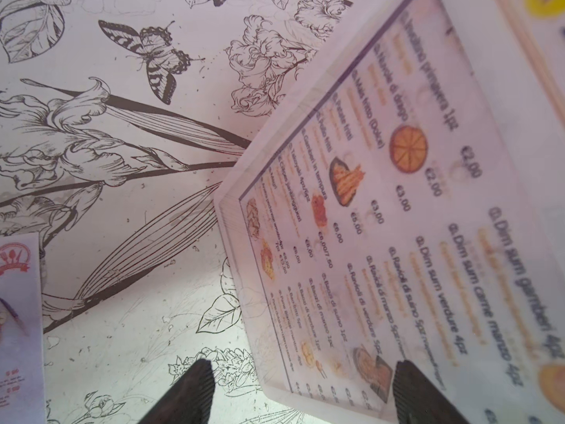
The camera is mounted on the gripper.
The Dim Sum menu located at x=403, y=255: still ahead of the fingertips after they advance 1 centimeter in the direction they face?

yes

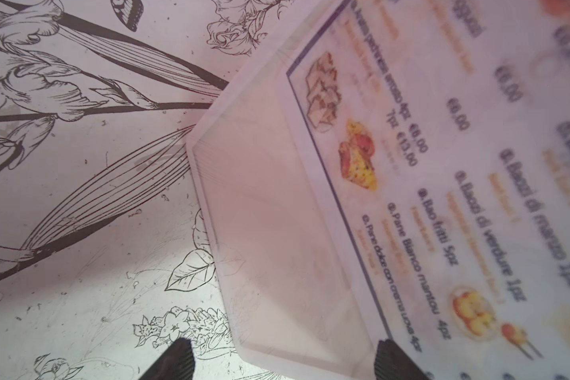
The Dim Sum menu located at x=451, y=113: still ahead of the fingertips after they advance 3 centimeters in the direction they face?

no

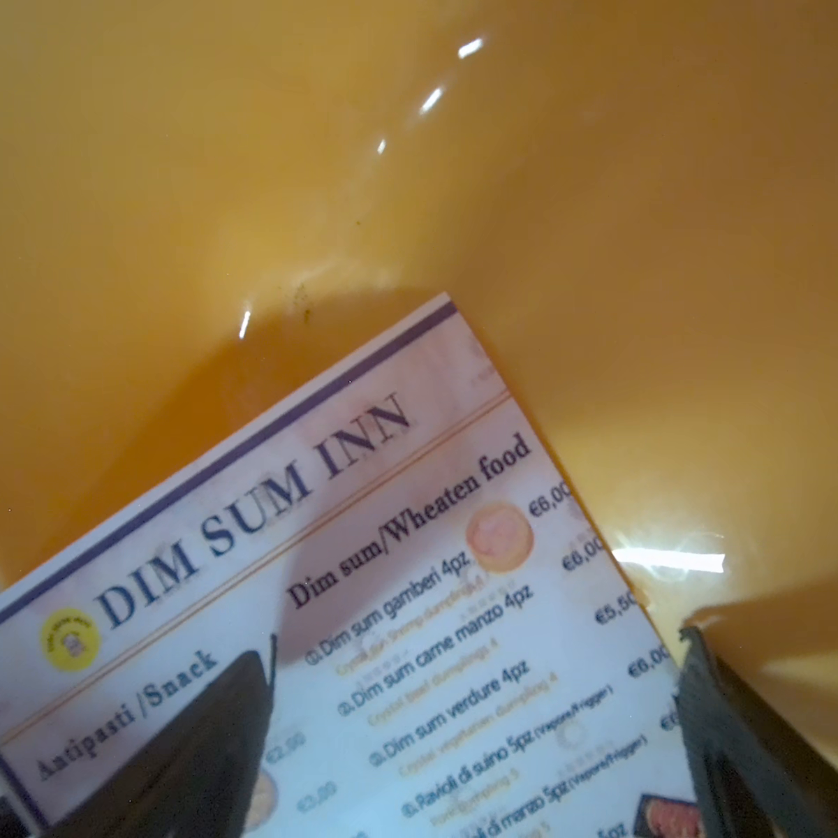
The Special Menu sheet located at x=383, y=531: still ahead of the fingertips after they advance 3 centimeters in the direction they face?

no

